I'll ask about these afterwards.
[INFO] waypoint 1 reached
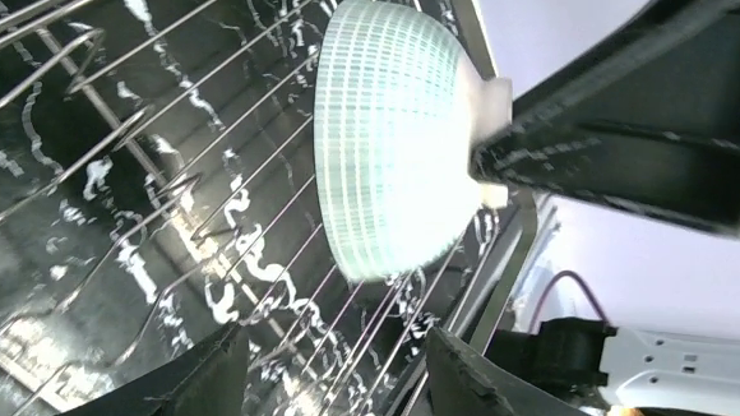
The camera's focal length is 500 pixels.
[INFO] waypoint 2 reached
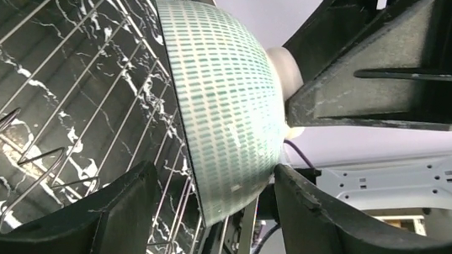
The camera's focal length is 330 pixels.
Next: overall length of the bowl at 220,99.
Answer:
8.6 cm
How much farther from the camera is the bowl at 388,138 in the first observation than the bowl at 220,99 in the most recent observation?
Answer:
3.8 cm
